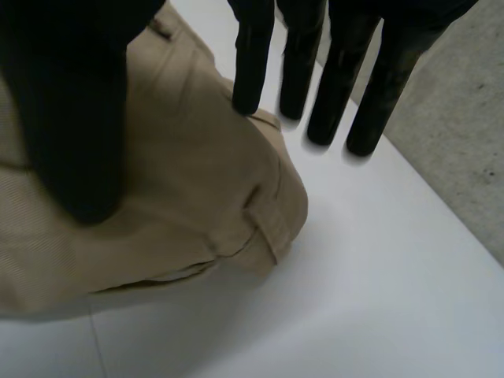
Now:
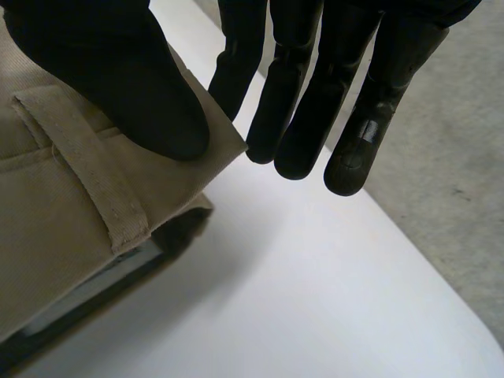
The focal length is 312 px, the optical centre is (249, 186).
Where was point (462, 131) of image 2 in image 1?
out of view
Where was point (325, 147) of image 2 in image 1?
[450, 210]
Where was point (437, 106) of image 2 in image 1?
out of view
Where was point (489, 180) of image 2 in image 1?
out of view
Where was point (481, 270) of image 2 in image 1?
out of view
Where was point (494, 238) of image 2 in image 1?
out of view
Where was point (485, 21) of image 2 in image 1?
out of view
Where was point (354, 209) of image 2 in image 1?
[488, 283]
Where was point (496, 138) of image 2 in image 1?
out of view
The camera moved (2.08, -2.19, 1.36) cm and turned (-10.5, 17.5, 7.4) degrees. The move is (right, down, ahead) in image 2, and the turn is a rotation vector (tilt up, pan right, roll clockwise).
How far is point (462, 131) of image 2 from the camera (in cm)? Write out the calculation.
Same point in image 1: out of view, so can't triangulate
Estimated depth ~ 45.6 cm
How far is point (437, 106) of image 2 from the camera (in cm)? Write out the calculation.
Same point in image 1: out of view, so can't triangulate
Estimated depth ~ 46.4 cm
